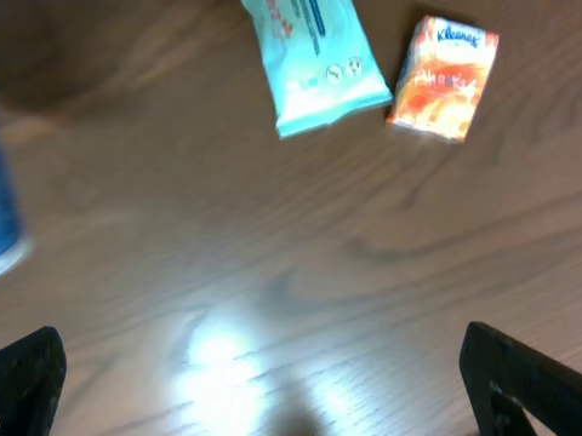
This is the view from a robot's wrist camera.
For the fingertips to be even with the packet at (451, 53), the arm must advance 0.22 m.
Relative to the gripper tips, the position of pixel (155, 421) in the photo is lower.
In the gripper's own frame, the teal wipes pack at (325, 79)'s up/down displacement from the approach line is 0.04 m up.
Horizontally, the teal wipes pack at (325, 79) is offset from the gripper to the right.
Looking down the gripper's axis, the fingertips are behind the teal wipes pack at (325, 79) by 0.22 m.
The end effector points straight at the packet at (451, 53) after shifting 0.13 m right and 0.06 m up.
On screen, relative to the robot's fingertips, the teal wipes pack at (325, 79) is higher.
